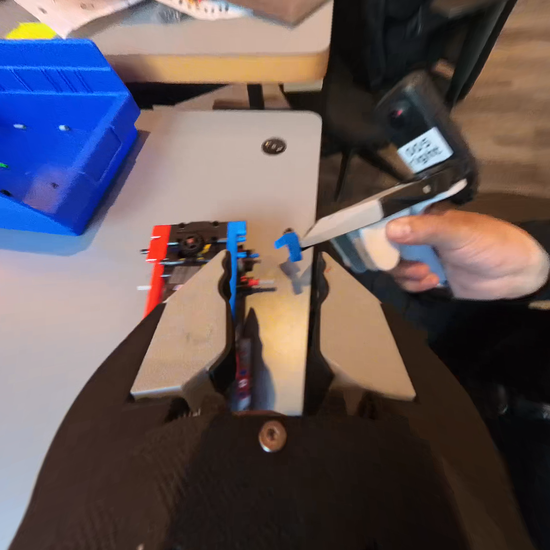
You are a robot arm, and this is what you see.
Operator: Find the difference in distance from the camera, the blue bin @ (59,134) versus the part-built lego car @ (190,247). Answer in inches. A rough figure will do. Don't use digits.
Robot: Six inches
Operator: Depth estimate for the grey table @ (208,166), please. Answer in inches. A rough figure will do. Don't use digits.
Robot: Twelve inches
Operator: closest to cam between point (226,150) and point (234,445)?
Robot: Point (234,445)
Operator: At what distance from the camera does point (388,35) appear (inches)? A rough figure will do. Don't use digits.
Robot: Twenty-five inches
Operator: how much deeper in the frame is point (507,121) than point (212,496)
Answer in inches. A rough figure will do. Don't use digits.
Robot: Forty-seven inches
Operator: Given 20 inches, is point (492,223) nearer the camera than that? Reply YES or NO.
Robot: YES
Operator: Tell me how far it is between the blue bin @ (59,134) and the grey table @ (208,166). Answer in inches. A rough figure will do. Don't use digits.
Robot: Ten inches
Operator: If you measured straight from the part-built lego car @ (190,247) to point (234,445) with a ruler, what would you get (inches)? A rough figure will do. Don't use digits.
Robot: Seven inches
